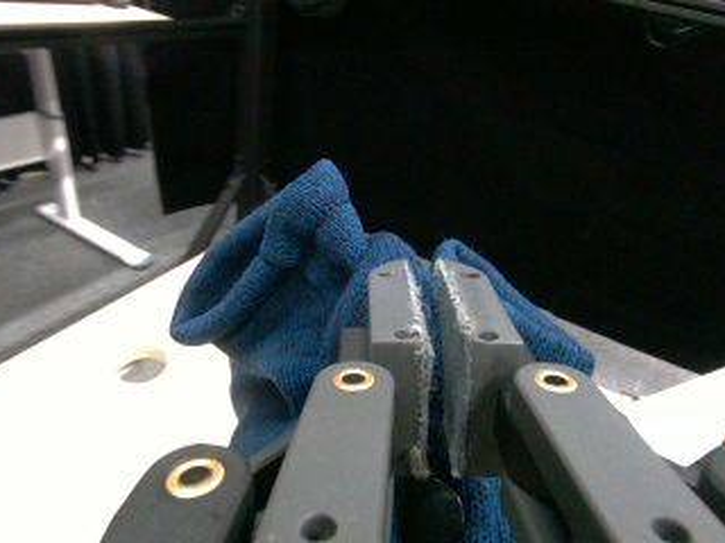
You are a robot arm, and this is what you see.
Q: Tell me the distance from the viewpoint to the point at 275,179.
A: 67.4 inches, roughly.
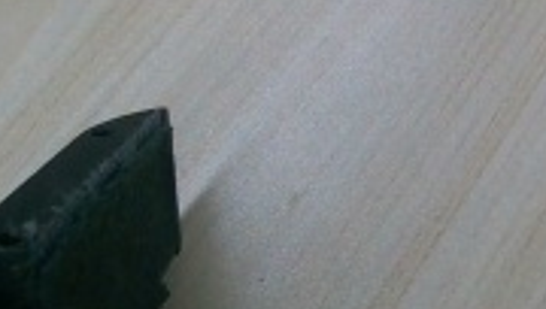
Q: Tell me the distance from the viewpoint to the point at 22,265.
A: 2.5 inches, roughly.
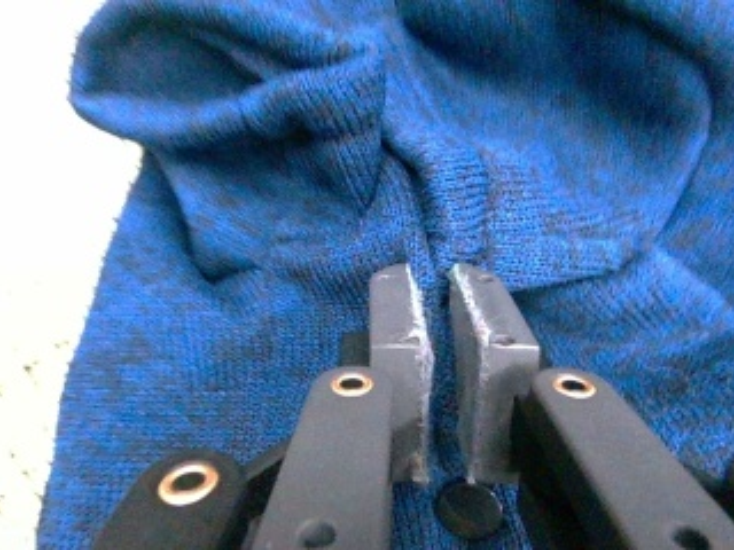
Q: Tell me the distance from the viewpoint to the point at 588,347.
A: 4.2 inches, roughly.
